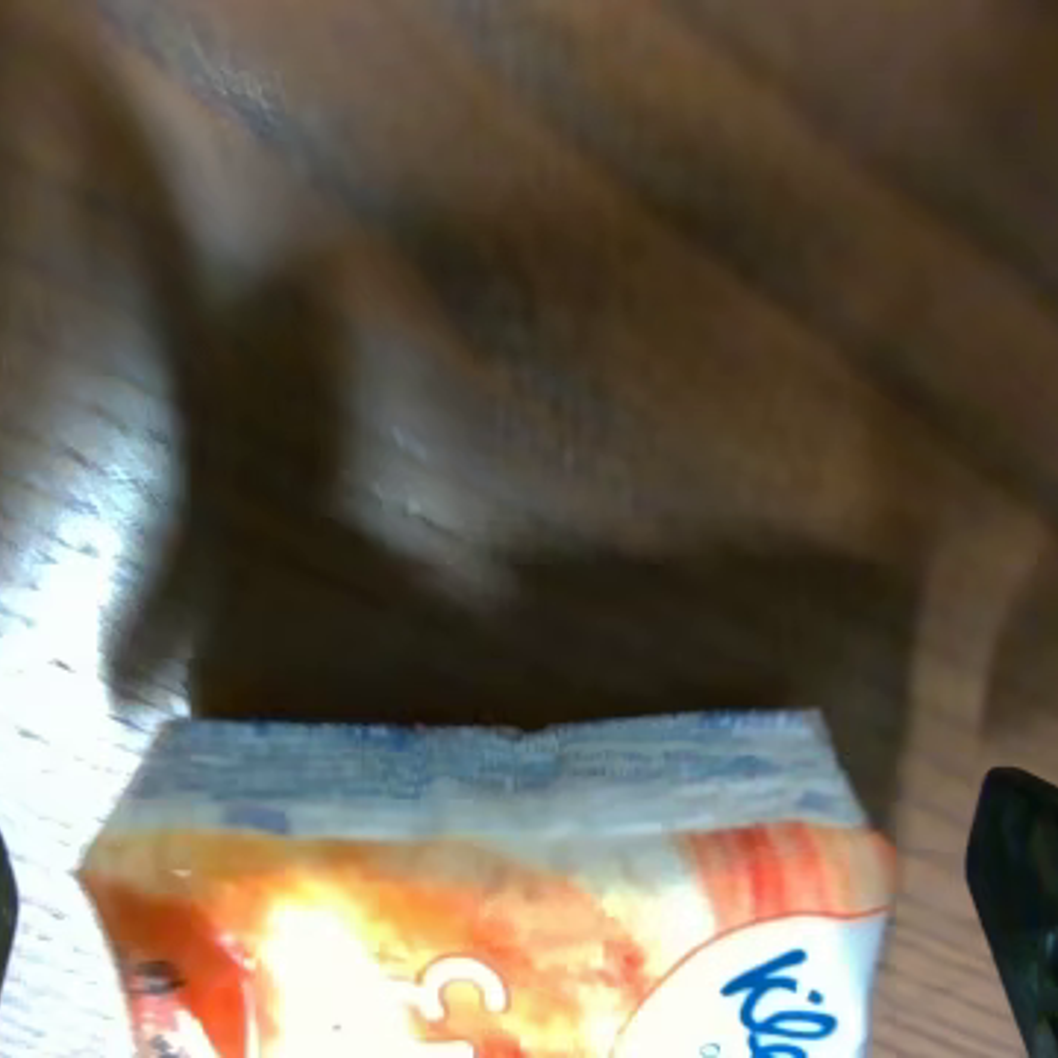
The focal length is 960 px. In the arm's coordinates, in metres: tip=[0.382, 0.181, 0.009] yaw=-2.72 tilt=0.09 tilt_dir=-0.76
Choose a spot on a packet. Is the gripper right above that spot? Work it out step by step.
Packet: pixel (586, 891)
Spot straight below the gripper: (462, 875)
Gap right in the picture ~ 0.011 m
Gap up in the picture ~ 0.007 m
Picture right, in the arm's axes = (cos(yaw), sin(yaw)) = (cos(-2.72), sin(-2.72)) = (-0.912, -0.409)
Picture up, in the arm's axes = (-sin(yaw), cos(yaw)) = (0.409, -0.912)
Move = gap right * picture right + gap up * picture up = 0.011 * (-0.912, -0.409) + 0.007 * (0.409, -0.912) = (-0.007, -0.011) m
Target = tip + move = (0.382, 0.181) + (-0.007, -0.011) = (0.375, 0.170) m
Length of the move = sqrt((-0.007)**2 + (-0.011)**2) = 0.013 m
Lined up (within 0.02 m)? 0.013 < 0.02, so yes
